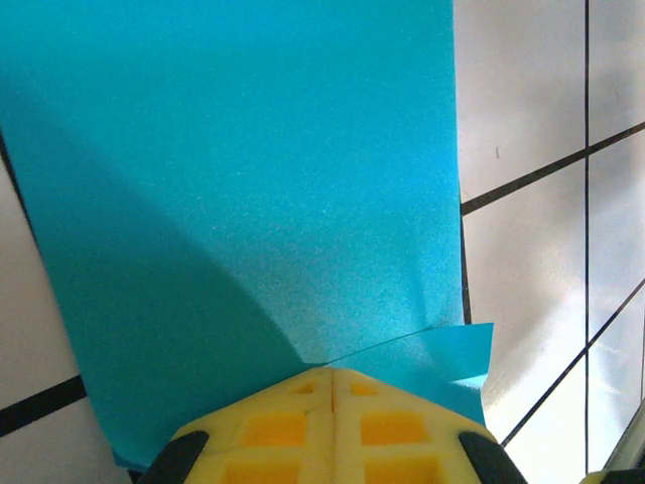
[request] Which is closest to the camera between pixel (572, 367) and pixel (366, 99)?
A: pixel (366, 99)
B: pixel (572, 367)
[reply] A
[request] How much farther away does pixel (518, 206) sit than pixel (239, 346)?
A: 3.0 cm
B: 6.4 cm
[reply] B
[request] Distance from camera to pixel (550, 243): does it exceed 8.7 cm?
A: Yes
B: No
[reply] A
[request] Does the camera see pixel (143, 322) from a shorter distance than pixel (546, 312)?
A: No
B: Yes
[reply] B
